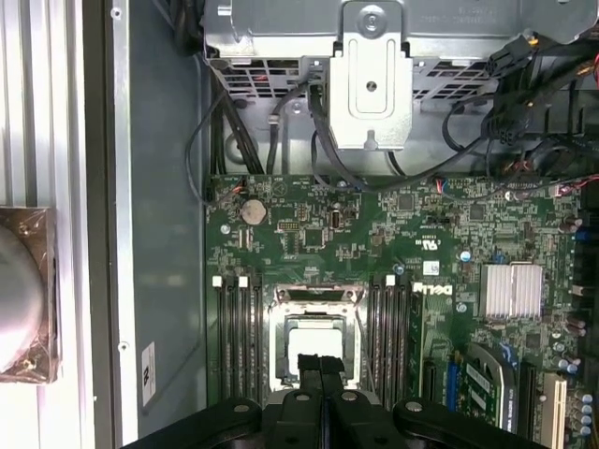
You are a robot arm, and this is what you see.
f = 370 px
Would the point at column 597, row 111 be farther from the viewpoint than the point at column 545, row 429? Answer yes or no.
No.
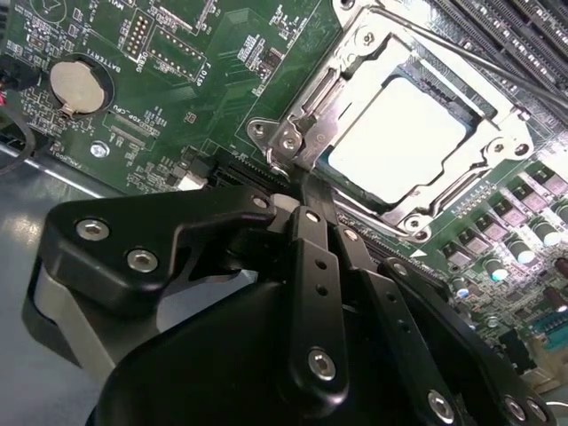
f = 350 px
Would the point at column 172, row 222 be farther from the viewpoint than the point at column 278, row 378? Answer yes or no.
Yes.
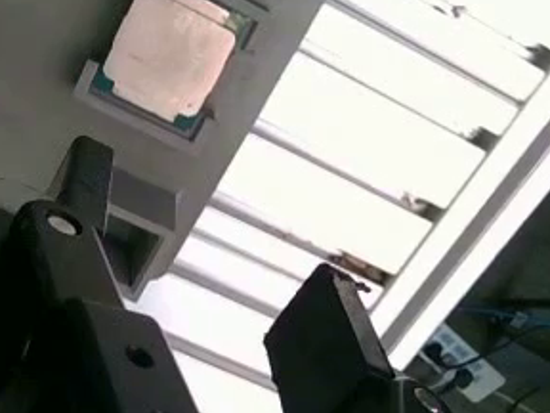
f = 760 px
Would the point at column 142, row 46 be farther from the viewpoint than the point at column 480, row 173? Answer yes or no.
No.
